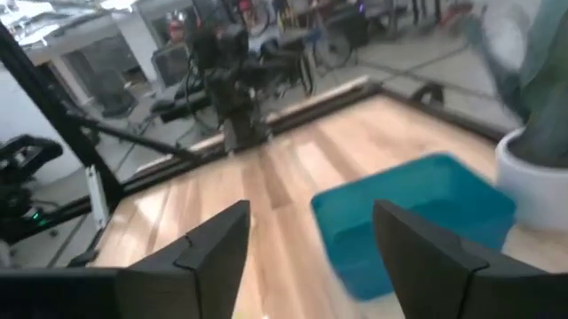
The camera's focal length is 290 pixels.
the white pot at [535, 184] side relative to gripper (left/right):
right
fingertip plane to the white pot:
165 mm
